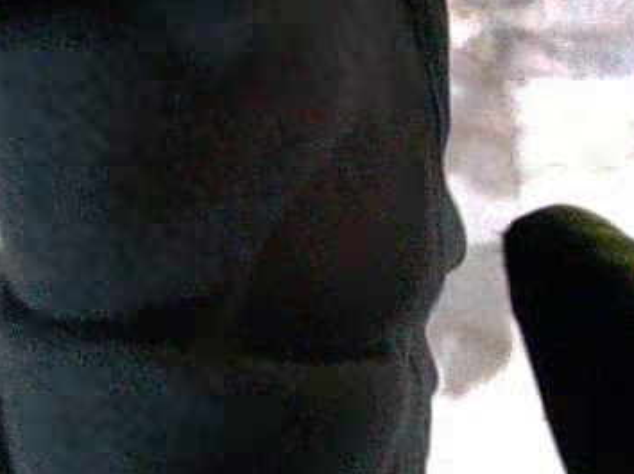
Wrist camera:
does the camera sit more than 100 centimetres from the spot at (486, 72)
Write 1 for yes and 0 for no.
0
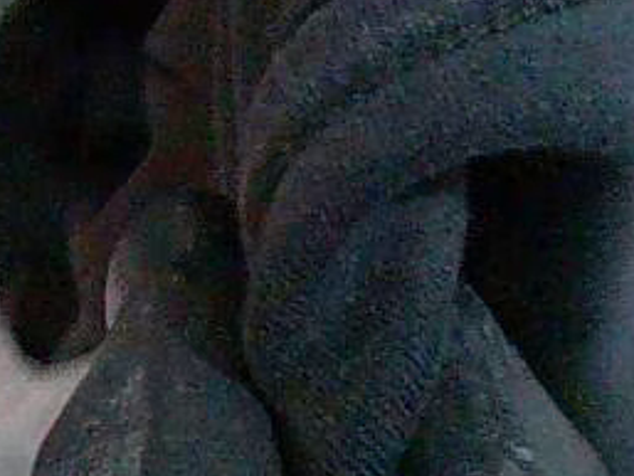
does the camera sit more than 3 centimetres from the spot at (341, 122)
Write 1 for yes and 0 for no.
1
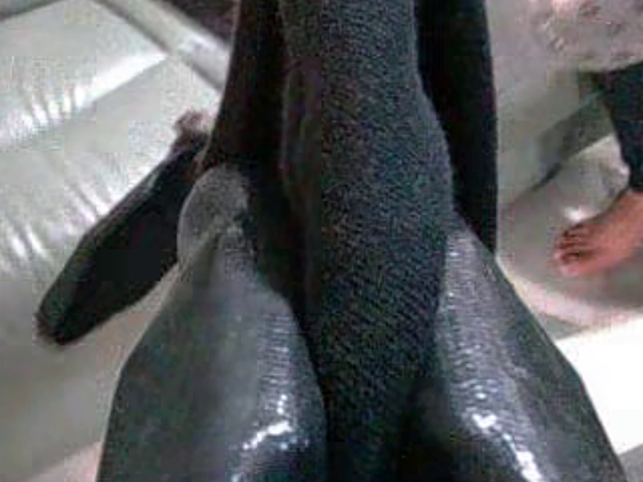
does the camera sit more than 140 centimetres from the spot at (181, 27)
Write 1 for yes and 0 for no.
0
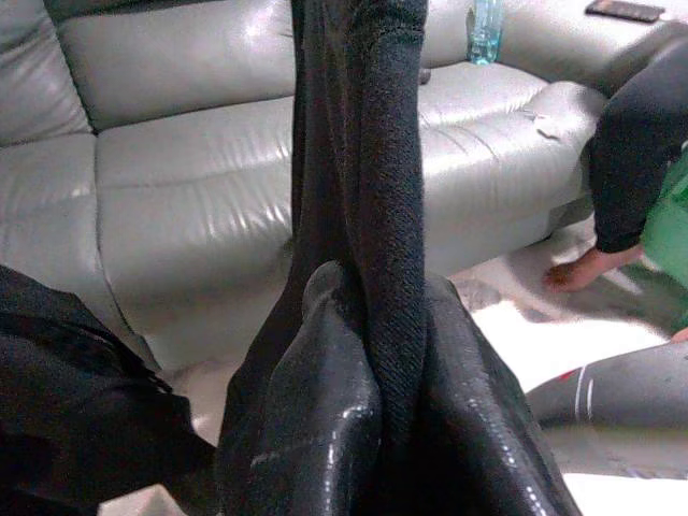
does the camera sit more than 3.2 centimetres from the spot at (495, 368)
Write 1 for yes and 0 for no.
1
